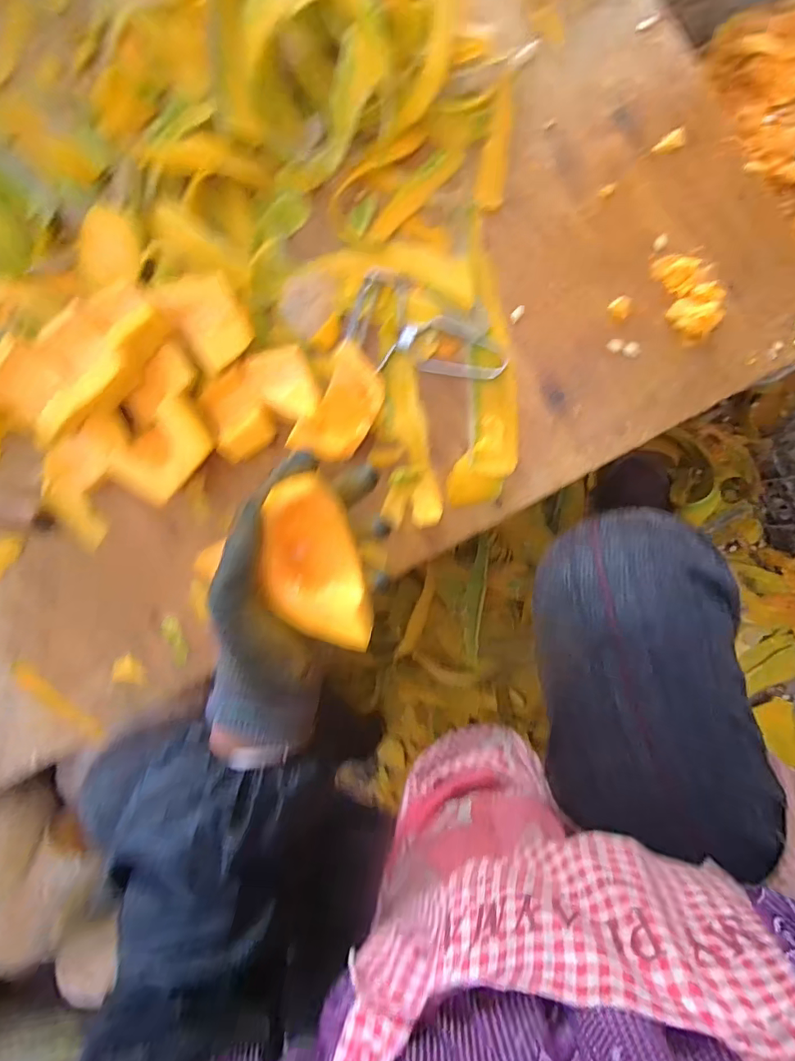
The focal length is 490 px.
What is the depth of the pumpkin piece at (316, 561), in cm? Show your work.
Edges: (305, 472), (344, 650)
Physical size: about 11.3 cm
Size in the image = sqrt((344 - 305)^2 + (650 - 472)^2) = 182 px
Distance = focal length * physical size / size in the image = 490 * 11.3 / 182 = 30.4 cm
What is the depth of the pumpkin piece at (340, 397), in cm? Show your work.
Edges: (357, 345), (299, 451)
Physical size: about 10.6 cm
Size in the image = sqrt((357 - 299)^2 + (451 - 345)^2) = 121 px
Distance = focal length * physical size / size in the image = 490 * 10.6 / 121 = 42.9 cm
